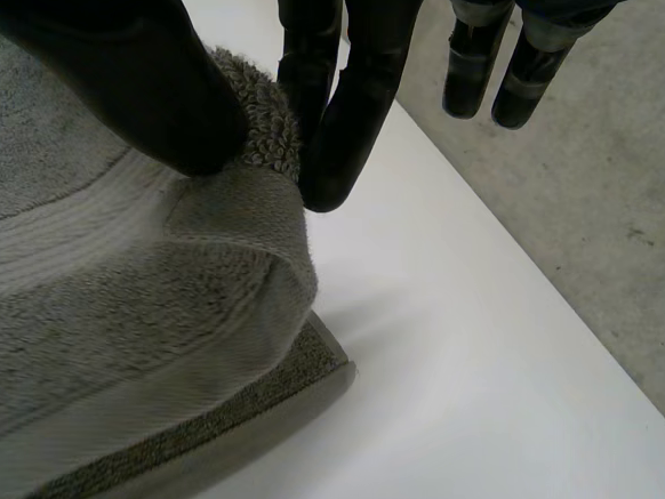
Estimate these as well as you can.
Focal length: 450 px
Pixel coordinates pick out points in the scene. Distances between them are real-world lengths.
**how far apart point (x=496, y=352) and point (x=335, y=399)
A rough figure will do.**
About 7 inches apart.

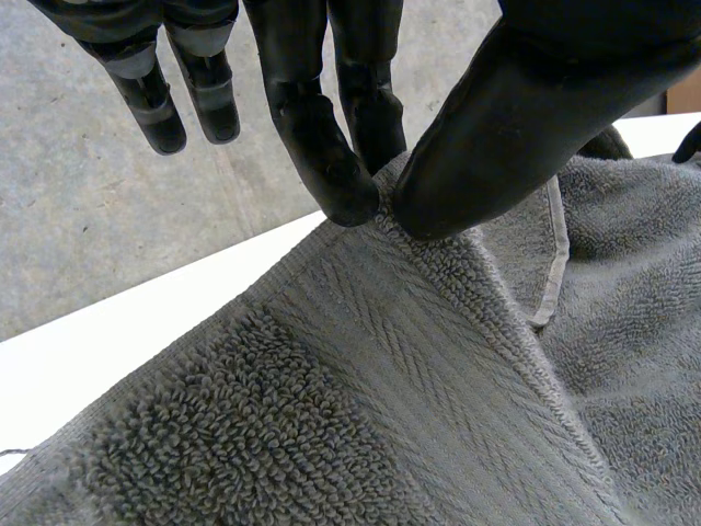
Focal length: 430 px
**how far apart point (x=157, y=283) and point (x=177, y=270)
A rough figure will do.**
About 2 inches apart.

